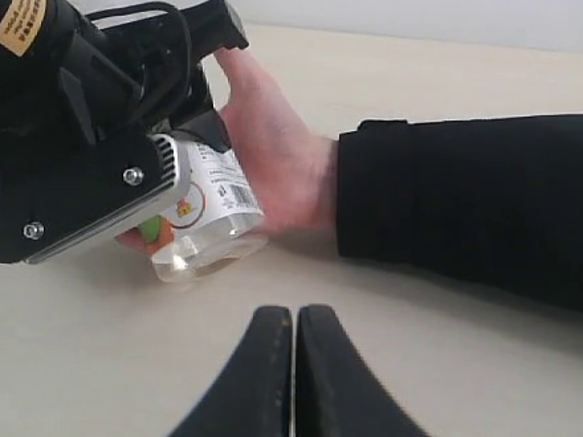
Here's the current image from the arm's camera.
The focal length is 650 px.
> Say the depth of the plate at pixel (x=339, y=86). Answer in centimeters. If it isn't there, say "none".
none
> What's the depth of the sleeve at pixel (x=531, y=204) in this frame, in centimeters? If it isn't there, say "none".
35.7
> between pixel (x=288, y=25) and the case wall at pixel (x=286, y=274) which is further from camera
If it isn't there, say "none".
none
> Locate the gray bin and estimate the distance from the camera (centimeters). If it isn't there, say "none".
none
